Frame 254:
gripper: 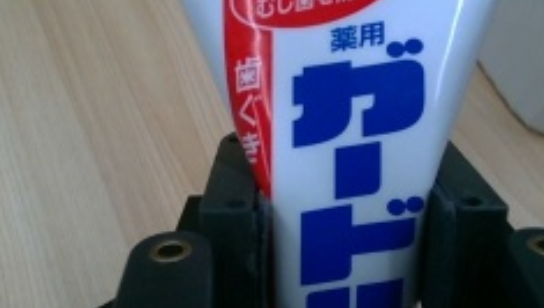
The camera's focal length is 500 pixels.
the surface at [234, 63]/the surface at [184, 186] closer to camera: the surface at [234, 63]
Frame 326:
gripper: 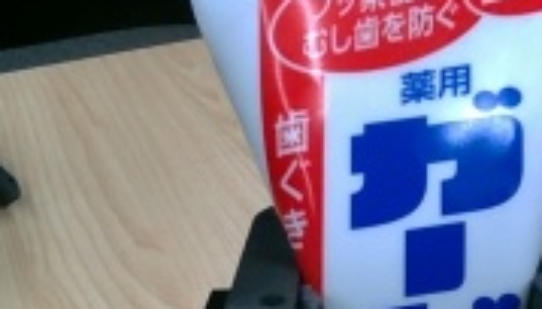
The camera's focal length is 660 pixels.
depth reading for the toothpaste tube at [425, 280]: 3.1 inches
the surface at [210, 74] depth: 22.3 inches
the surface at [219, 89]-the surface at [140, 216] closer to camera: the surface at [140, 216]
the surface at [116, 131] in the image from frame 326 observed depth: 19.7 inches
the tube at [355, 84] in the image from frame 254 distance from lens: 2.9 inches
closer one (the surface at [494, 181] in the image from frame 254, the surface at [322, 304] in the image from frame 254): the surface at [322, 304] in the image from frame 254
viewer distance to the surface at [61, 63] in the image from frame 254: 9.9 inches
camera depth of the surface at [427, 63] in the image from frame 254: 2.8 inches
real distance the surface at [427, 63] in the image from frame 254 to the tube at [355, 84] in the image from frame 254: 0.4 inches
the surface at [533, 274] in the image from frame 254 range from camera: 2.5 inches
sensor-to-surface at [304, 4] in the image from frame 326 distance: 2.8 inches
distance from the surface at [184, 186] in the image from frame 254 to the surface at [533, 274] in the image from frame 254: 6.9 inches
